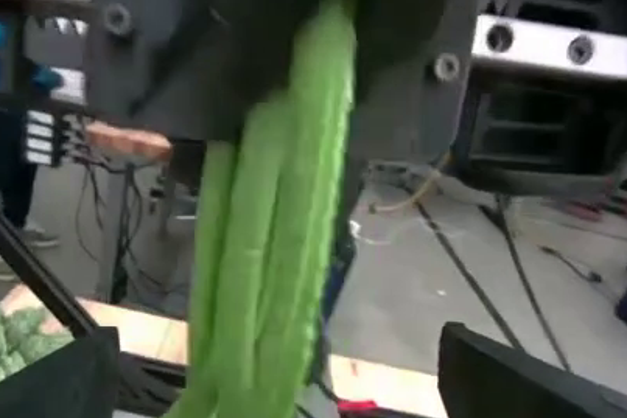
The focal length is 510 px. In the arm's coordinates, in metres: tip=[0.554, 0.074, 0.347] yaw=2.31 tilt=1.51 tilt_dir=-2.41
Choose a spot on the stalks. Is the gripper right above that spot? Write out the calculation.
Stalks: pixel (268, 255)
Going straight down, the gripper lands at: (288, 352)
Error right in the picture ≈ -0.012 m
Error up in the picture ≈ -0.016 m (measured in the arm's xy plane; from this camera angle, the point appears above the landing spot)
Picture right, in the arm's axes = (cos(yaw), sin(yaw)) = (cos(2.31), sin(2.31)) = (-0.674, 0.739)
Picture up, in the arm's axes = (-sin(yaw), cos(yaw)) = (-0.739, -0.674)
Move = error right × picture right + error up × picture up = -0.012 × (-0.674, 0.739) + (-0.016) × (-0.739, -0.674) = (0.020, 0.002) m
Goal = tip + move = (0.554, 0.074) + (0.020, 0.002) = (0.574, 0.076) m
Distance to move = √(0.020² + 0.002²) = 0.02010 m
Lined up (within 0.02 m)? 0.02010 ≥ 0.02, so no
